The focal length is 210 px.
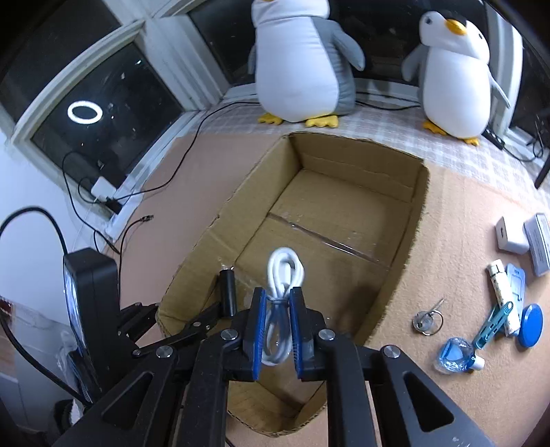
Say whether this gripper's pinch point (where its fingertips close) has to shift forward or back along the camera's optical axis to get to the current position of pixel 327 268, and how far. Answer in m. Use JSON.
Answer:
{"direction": "forward", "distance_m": 0.075}

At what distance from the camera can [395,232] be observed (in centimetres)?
19.2

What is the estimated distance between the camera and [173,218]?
1.084 feet

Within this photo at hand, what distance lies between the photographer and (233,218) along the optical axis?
8.71 inches

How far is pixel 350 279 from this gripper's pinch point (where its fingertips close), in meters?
0.09

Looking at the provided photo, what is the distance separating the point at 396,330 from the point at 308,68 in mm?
350

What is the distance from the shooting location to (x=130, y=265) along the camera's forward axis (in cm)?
32.5

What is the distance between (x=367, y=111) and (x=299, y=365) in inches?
15.34

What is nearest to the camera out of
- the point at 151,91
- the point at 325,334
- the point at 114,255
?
the point at 325,334

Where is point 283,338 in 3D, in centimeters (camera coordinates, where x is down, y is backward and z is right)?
(5.4, -10.7, 0.4)

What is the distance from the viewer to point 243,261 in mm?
241

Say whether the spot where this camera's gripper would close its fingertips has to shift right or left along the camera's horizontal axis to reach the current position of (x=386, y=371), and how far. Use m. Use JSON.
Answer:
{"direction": "right", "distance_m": 0.037}

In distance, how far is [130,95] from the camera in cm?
35.6

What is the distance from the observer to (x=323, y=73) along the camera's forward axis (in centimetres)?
24.1

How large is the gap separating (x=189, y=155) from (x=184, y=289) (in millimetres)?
331

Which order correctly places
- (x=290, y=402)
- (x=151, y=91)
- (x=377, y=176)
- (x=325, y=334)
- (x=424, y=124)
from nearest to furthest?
(x=325, y=334) → (x=290, y=402) → (x=377, y=176) → (x=424, y=124) → (x=151, y=91)

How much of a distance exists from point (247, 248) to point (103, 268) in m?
0.17

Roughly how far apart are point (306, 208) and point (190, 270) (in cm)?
14.3

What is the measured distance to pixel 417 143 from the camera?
239mm

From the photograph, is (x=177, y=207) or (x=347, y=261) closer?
(x=347, y=261)

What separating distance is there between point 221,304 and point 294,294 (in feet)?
0.40

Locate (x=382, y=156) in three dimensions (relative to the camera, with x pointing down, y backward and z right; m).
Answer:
(-0.082, -0.182, 0.106)

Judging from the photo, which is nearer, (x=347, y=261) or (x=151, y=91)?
(x=347, y=261)

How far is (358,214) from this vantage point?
0.22 m

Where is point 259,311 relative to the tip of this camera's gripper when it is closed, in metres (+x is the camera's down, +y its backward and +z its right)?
(-0.002, 0.033, -0.009)

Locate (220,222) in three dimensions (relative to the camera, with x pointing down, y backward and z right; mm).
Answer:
(-16, -209, -57)

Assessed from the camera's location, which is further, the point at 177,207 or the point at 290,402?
the point at 177,207
